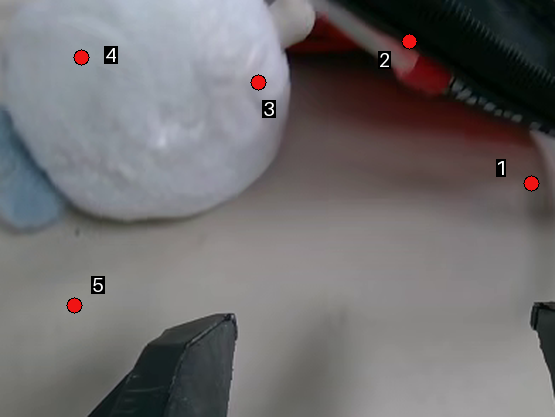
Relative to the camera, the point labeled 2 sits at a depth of 11.8 centimeters.
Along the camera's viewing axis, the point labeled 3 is 16.2 centimeters out.
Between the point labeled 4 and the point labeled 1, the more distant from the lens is the point labeled 1.
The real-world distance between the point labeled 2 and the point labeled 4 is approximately 7.8 centimeters.
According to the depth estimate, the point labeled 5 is 16.3 centimeters from the camera.
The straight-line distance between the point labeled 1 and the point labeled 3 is 12.1 centimeters.
